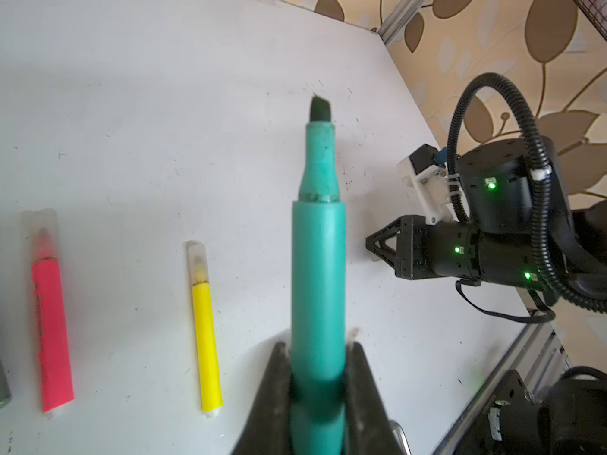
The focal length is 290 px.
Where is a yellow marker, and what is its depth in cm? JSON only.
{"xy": [196, 254], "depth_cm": 28.0}
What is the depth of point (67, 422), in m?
0.192
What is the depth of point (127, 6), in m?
0.366
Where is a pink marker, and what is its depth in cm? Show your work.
Pixel: (52, 335)
Opposite edges: (43, 211), (58, 406)
Size in pixels = √((58 − 43)² + (406 − 211)²) = 196 px
Real size ≈ 13.4 cm
Depth = focal length × real size / size in pixels = 290 × 13.4 / 196 = 19.8 cm
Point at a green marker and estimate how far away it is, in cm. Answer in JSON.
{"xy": [317, 407], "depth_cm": 7.2}
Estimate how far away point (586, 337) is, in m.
0.560
